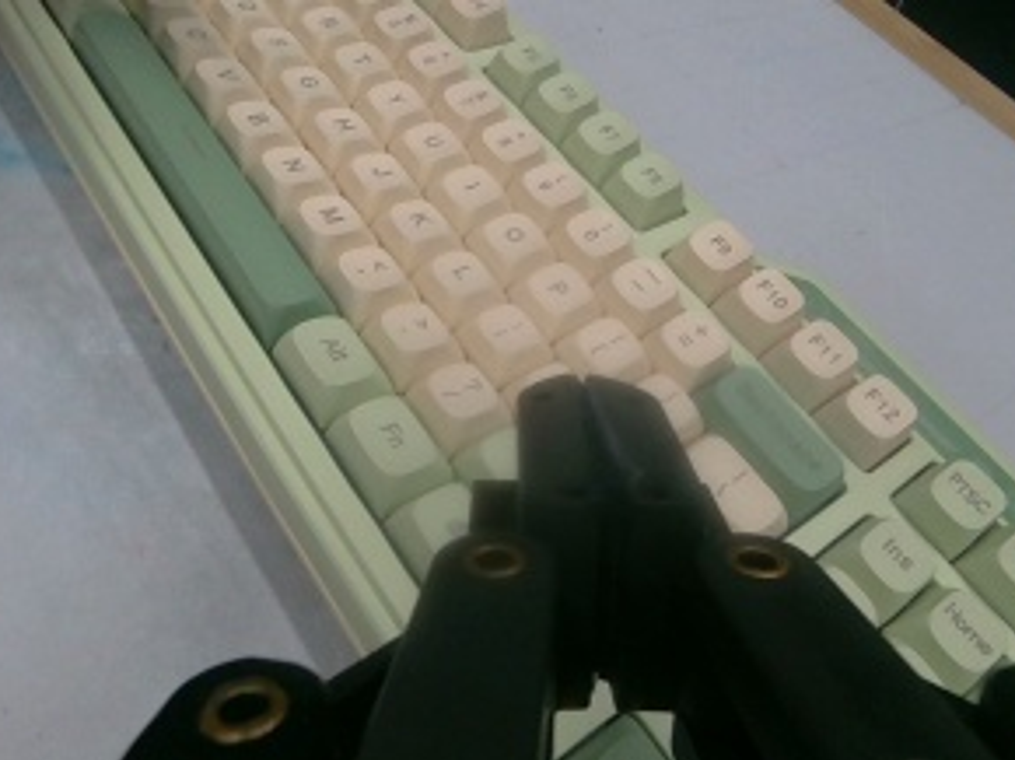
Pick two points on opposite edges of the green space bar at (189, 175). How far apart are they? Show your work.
Actual size ≈ 1.8 cm
Edge pixels: (165, 192), (226, 151)
Size in the image = √((226 - 165)² + (192 - 151)²) = 73 px
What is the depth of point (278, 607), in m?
0.155
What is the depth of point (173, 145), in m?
0.183
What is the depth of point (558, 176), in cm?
20.1
